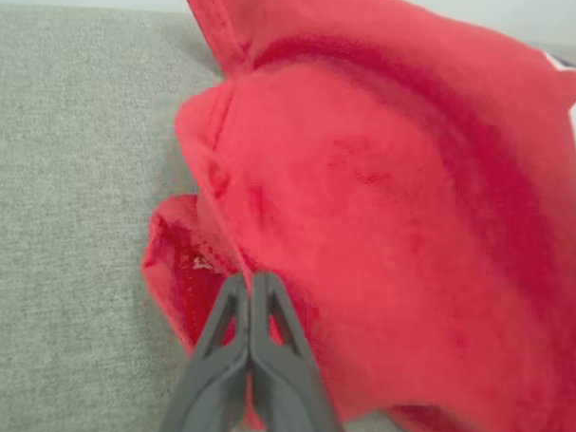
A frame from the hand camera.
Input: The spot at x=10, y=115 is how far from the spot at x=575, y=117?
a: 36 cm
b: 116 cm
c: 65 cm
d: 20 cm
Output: d
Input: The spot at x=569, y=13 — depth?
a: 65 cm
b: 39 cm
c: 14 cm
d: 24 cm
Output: a
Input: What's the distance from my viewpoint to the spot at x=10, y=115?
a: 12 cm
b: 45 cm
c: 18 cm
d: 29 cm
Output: c
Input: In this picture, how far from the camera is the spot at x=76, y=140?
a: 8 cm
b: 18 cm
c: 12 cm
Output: b
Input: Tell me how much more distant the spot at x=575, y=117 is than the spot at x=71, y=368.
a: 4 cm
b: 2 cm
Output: b
